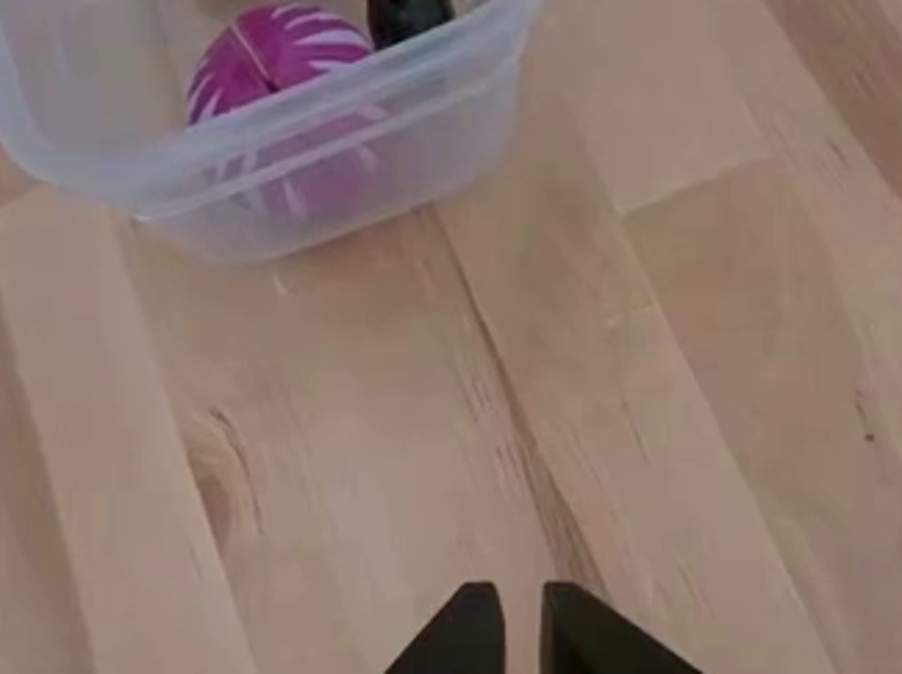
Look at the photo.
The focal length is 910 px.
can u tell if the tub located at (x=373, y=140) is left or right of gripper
left
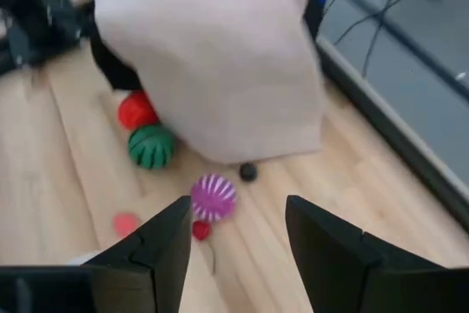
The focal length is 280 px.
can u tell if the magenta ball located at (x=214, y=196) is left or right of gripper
left
